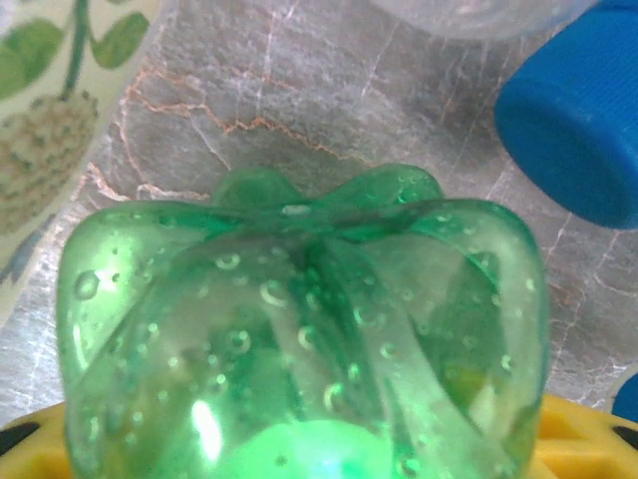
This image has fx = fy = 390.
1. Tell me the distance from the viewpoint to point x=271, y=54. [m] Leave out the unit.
0.075
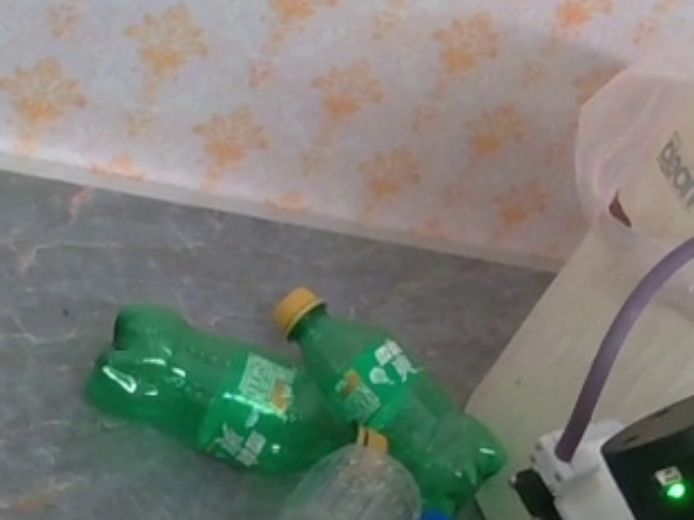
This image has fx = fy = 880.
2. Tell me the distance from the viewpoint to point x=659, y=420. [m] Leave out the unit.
0.287
